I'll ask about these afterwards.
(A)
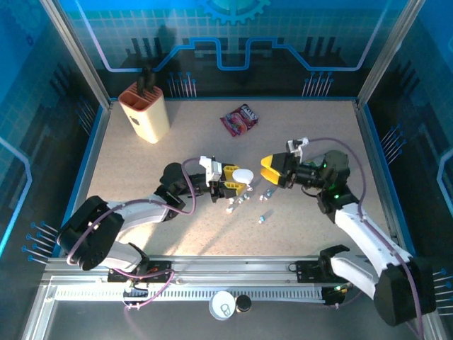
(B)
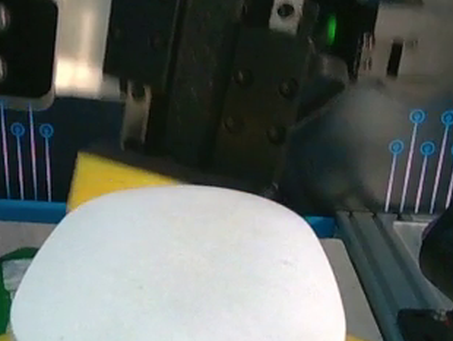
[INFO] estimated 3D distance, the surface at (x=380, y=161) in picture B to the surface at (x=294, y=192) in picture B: 10.9 cm
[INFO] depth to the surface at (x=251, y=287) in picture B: 6.8 cm
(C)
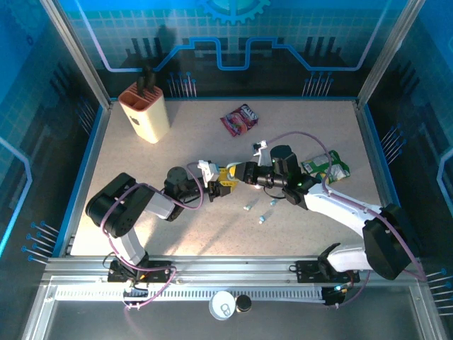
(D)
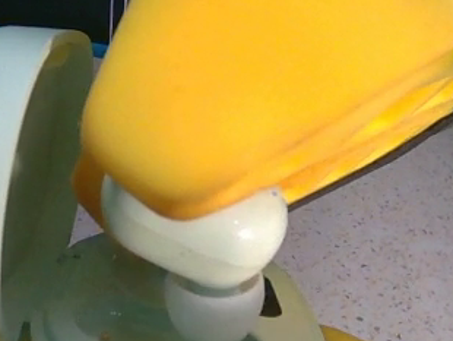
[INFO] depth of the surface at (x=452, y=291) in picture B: 38.9 cm
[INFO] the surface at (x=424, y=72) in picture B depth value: 26.3 cm
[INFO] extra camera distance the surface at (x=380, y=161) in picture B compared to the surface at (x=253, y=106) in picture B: 51.6 cm
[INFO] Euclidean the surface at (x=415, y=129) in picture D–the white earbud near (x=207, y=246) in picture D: 4.2 cm
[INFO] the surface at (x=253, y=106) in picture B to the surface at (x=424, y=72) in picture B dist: 11.3 cm
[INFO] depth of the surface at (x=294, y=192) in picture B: 71.8 cm
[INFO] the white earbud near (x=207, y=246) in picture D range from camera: 6.0 cm
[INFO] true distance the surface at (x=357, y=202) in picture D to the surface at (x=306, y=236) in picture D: 6.8 cm
